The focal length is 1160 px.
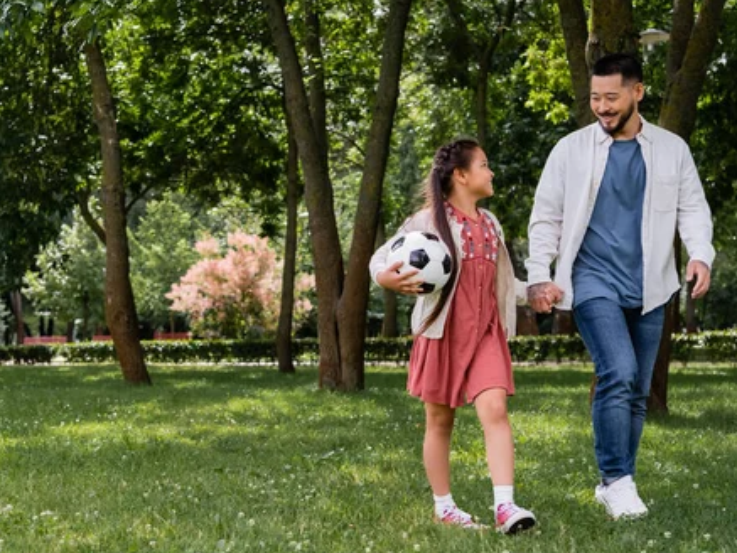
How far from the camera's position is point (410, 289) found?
5441 mm

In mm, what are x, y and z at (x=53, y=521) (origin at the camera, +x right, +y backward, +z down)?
(-1595, -5837, 1242)

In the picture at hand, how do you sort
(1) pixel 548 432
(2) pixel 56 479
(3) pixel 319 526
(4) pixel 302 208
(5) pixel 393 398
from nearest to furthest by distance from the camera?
(3) pixel 319 526 → (2) pixel 56 479 → (1) pixel 548 432 → (5) pixel 393 398 → (4) pixel 302 208

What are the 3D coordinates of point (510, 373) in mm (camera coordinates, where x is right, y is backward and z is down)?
(688, -5709, 472)

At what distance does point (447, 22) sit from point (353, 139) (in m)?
6.86

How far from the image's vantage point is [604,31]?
1140 centimetres

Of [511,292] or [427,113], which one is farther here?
[427,113]

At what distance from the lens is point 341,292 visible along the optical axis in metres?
17.1

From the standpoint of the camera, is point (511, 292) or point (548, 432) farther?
point (548, 432)

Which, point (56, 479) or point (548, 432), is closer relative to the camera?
point (56, 479)

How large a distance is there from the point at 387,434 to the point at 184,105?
15923 mm

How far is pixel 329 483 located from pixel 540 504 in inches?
57.0

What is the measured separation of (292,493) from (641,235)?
2.49 m

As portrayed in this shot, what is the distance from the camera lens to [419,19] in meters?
25.0

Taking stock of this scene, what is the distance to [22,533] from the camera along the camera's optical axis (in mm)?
5572

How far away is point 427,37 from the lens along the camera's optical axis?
25861 mm

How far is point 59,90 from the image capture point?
22365 millimetres

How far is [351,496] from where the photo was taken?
6.61m

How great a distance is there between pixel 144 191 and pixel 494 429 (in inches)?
896

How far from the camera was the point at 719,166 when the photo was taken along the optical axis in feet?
68.3

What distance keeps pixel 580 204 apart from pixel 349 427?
5.68m

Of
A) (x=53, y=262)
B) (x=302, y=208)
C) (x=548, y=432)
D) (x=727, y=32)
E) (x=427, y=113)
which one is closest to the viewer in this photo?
(x=548, y=432)

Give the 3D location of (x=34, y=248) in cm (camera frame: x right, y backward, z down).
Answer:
(-757, -2612, -63)
